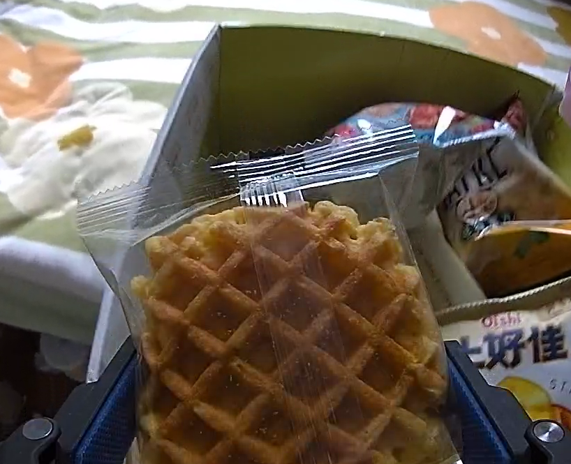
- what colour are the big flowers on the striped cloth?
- orange
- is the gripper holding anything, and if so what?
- It looks to be holding a waffle in a clear plastic wrapper.
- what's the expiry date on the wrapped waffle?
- can't tell from the photo
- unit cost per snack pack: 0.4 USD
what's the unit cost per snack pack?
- 0.4 USD
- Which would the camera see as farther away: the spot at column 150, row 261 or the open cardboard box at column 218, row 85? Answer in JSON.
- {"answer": "open cardboard box at column 218, row 85"}
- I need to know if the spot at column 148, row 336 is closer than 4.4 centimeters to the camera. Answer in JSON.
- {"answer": false}
